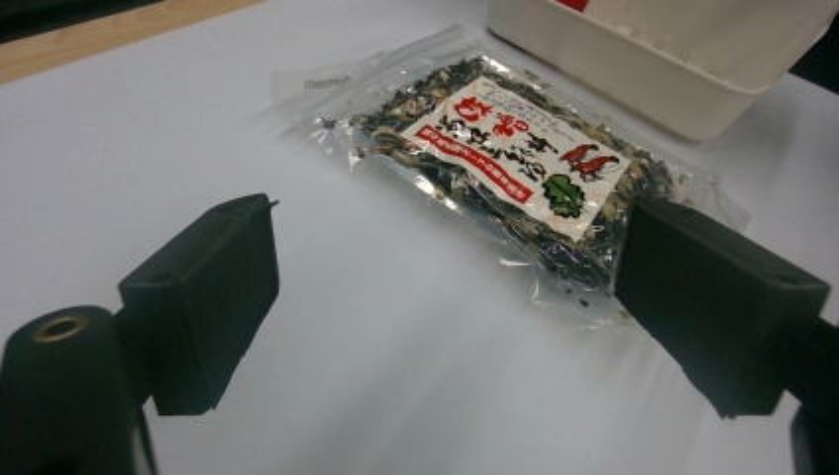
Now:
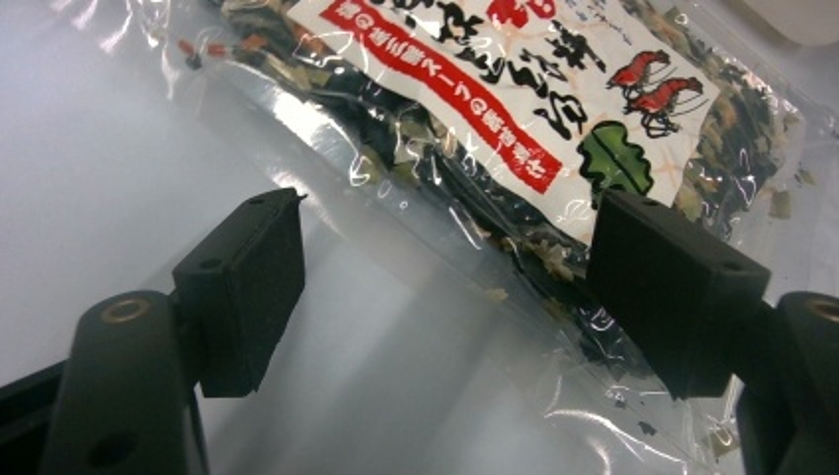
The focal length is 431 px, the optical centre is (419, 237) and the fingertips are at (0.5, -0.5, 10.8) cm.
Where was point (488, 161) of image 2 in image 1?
[495, 189]
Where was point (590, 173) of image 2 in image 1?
[549, 196]
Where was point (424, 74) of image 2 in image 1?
[462, 155]
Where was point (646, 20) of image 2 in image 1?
[583, 131]
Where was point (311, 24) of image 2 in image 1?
[411, 138]
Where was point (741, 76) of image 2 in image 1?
[647, 155]
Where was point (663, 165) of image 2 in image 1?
[592, 194]
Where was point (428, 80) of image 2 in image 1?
[464, 157]
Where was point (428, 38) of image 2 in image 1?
[464, 141]
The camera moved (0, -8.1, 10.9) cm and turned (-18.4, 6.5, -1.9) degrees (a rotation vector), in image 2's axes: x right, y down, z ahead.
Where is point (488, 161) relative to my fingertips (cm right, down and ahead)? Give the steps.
Same point in image 1: (495, 189)
Lens distortion: small
Without the rotation = (495, 189) rotated by (18.4, -6.5, 1.9) degrees = (454, 42)
Disparity in y = 42 - 161 = -119 px
Pixels from centre = 42 - 237 = -195 px
Depth = (focal length * move down - pixels from centre * move ahead) / disparity = (431 * (-8.1) - (-195) * 10.9) / (-119) = (-3491.1 - (-2125.5)) / (-119) = -1365.6 / (-119) = 11.5 cm
Right of the camera = (x - centre x) * depth / focal length = (488 - 419) * 11.5 / 431 = 1.8 cm
Down from the camera = (y - centre y) * depth / focal length = (161 - 237) * 11.5 / 431 = -2.0 cm
Offset = (right, down, depth) - fingertips = (1.8, -2.0, 11.5) - (0.5, -0.5, 10.8) = (1.3, -1.5, 0.7) cm
If I closed now, would that point be between the fingertips? maybe
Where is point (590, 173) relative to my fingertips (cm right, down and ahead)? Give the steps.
Same point in image 1: (549, 196)
Lens distortion: small
Without the rotation = (549, 196) rotated by (18.4, -6.5, 1.9) degrees = (509, 54)
Disparity in y = 54 - 173 = -119 px
Pixels from centre = 54 - 237 = -183 px
Depth = (focal length * move down - pixels from centre * move ahead) / disparity = (431 * (-8.1) - (-183) * 10.9) / (-119) = (-3491.1 - (-1994.7)) / (-119) = -1496.4 / (-119) = 12.6 cm
Right of the camera = (x - centre x) * depth / focal length = (590 - 419) * 12.6 / 431 = 5.0 cm
Down from the camera = (y - centre y) * depth / focal length = (173 - 237) * 12.6 / 431 = -1.9 cm
Offset = (right, down, depth) - fingertips = (5.0, -1.9, 12.6) - (0.5, -0.5, 10.8) = (4.5, -1.4, 1.8) cm
If I closed now, would that point be between the fingertips? no
